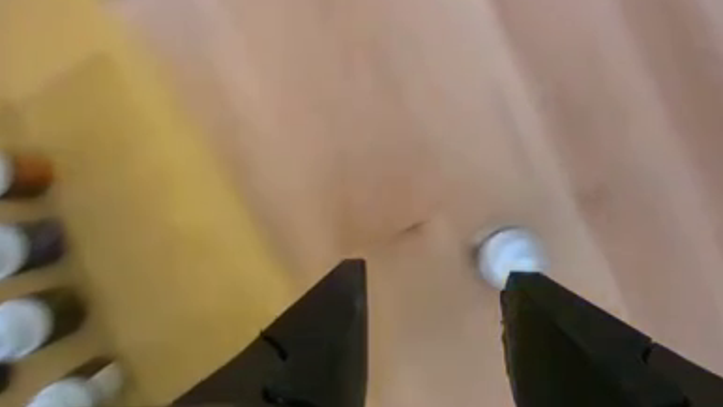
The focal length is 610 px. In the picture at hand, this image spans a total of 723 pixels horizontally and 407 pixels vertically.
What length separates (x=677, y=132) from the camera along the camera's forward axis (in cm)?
22.2

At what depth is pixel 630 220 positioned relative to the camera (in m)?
0.224

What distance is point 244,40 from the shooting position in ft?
0.742

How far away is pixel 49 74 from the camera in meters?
0.228

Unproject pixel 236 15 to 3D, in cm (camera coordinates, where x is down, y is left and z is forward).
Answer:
(-7.0, 4.6, 22.6)

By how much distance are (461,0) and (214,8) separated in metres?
0.092

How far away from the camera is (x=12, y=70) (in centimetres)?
22.9

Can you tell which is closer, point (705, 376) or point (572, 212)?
point (705, 376)

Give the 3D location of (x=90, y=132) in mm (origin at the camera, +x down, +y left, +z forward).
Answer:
(-27, 101, 229)

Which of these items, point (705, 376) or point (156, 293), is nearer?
point (705, 376)

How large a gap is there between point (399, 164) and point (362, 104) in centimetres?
2.6

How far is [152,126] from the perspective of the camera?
0.748 ft

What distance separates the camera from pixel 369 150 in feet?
0.742

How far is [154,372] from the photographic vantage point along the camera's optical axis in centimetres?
23.1

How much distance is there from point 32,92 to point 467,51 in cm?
16.3

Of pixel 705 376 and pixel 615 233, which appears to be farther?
pixel 615 233

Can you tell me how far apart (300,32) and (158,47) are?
0.175 feet

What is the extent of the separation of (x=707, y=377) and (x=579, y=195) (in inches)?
6.53

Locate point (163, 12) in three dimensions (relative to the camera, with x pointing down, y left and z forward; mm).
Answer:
(-71, 74, 227)

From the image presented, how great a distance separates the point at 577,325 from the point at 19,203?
0.217 metres

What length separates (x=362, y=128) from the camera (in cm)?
22.6
